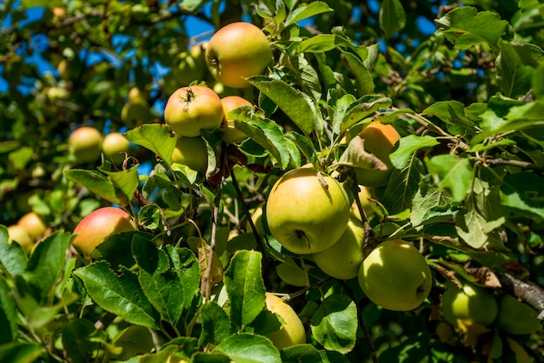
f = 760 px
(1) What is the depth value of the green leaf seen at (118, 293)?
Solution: 61.1 cm.
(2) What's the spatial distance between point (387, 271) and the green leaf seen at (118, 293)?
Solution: 23.2 cm.
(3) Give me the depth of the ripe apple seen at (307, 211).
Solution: 62.7 cm.
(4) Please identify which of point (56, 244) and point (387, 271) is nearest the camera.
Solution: Point (56, 244).
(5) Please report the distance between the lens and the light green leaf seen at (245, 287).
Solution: 61.0 cm.
